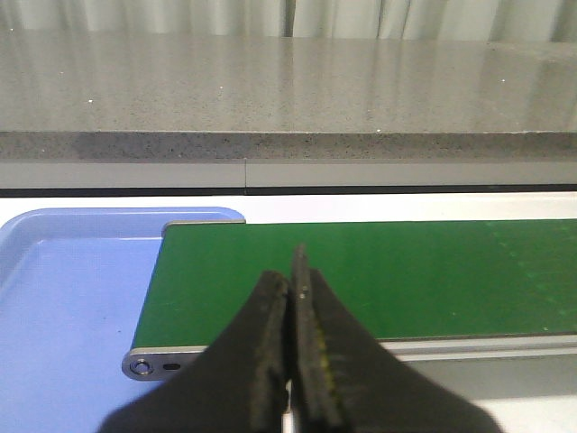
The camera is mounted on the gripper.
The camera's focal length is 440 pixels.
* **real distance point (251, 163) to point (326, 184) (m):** 0.110
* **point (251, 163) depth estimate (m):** 0.585
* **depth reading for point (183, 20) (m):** 1.058
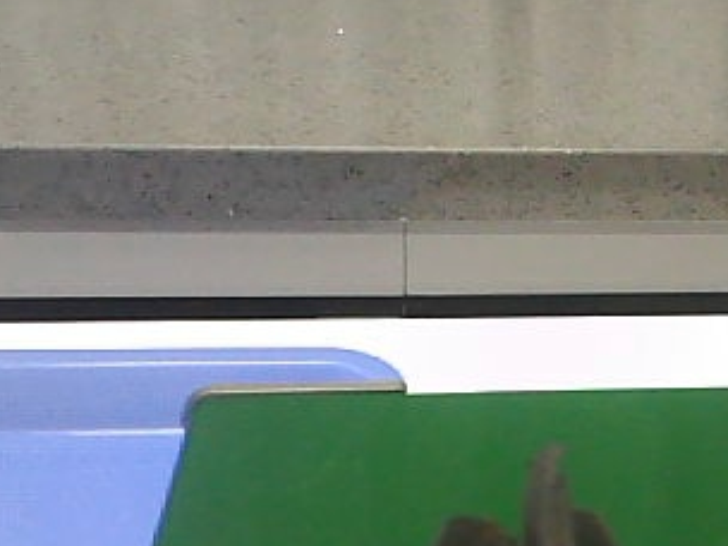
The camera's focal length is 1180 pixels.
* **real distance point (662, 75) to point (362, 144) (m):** 0.194
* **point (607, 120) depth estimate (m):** 0.591
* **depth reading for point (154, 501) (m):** 0.481
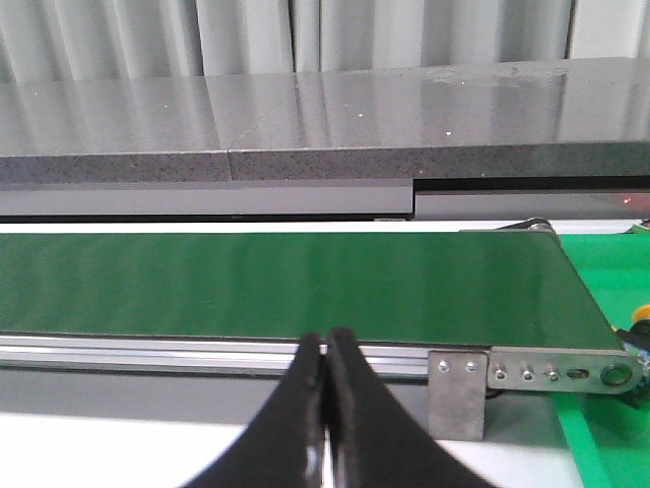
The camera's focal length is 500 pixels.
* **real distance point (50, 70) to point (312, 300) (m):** 1.286
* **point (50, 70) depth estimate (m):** 1.311
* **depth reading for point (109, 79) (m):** 1.262
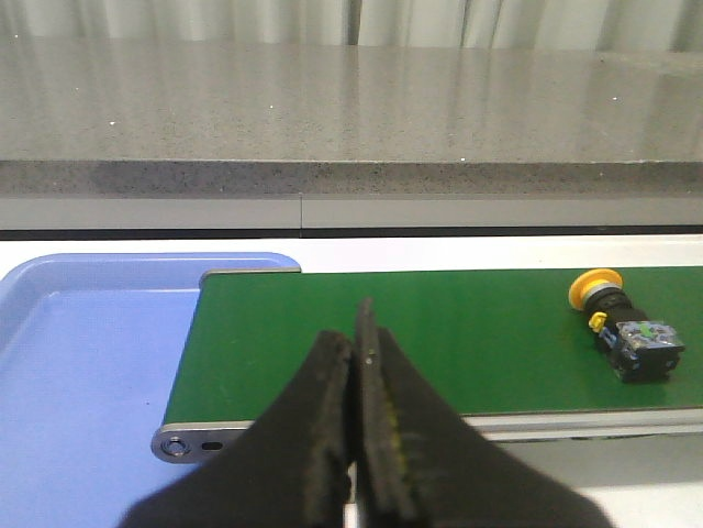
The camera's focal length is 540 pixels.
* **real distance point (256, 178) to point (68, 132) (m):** 0.221
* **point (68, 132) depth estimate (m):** 0.601
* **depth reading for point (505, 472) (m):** 0.061
